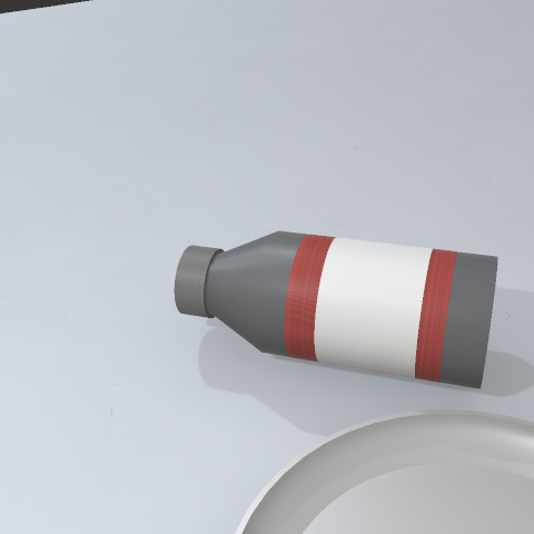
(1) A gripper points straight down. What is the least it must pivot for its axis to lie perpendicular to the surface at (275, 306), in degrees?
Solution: 64 degrees
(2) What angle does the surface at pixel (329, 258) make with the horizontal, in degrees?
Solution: 13 degrees
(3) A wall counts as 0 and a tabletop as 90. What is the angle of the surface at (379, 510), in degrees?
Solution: 90 degrees
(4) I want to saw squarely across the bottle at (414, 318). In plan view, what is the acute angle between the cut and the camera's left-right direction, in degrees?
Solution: 71 degrees
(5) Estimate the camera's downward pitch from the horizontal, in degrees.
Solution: 35 degrees
